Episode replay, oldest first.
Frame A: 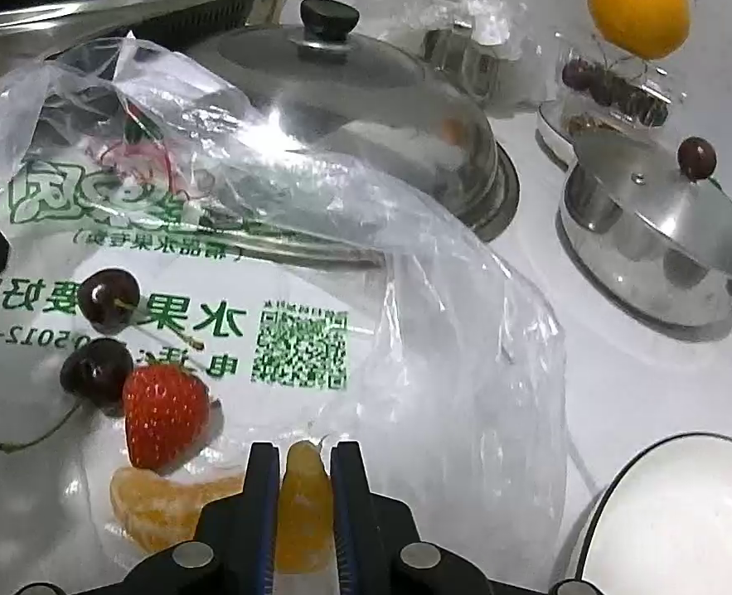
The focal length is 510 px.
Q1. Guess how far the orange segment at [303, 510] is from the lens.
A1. about 0.110 m

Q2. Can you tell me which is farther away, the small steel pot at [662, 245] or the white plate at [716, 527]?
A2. the small steel pot

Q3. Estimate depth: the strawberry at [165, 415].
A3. about 0.160 m

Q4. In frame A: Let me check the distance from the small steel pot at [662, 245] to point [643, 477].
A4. about 0.142 m

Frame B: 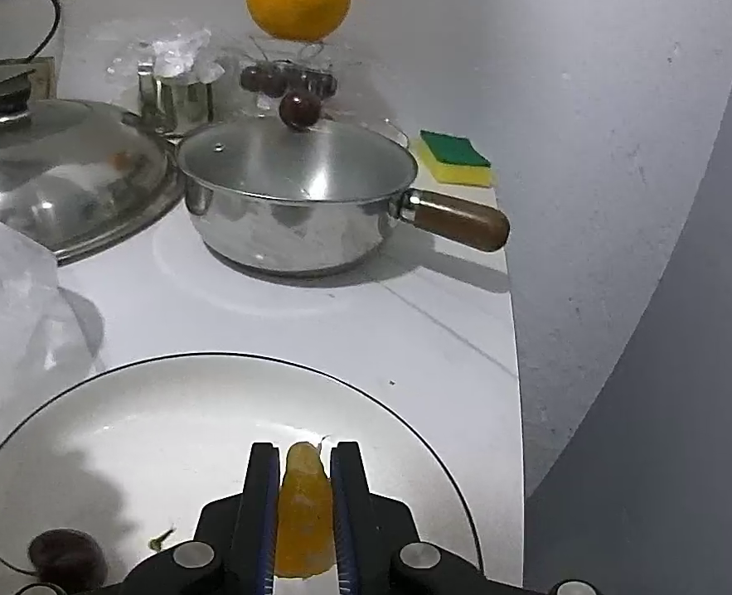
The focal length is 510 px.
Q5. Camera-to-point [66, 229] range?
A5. about 0.329 m

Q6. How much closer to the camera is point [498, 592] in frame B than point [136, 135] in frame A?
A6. 0.164 m

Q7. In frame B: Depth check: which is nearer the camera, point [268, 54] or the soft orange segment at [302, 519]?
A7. the soft orange segment at [302, 519]

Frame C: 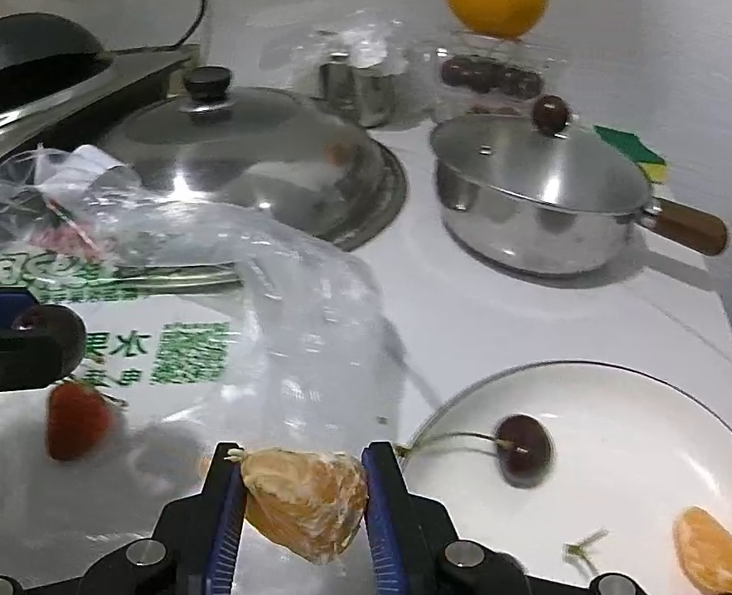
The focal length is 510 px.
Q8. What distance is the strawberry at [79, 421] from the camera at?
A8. about 0.207 m

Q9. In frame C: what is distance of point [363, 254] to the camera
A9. about 0.353 m

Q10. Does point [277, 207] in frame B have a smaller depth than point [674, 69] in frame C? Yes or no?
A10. yes

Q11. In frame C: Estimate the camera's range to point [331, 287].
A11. about 0.235 m

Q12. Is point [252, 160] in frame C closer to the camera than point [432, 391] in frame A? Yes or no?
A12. no

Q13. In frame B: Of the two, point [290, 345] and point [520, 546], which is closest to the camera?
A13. point [520, 546]

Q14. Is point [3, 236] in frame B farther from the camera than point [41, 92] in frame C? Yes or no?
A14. no

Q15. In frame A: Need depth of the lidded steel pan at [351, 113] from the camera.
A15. about 0.301 m

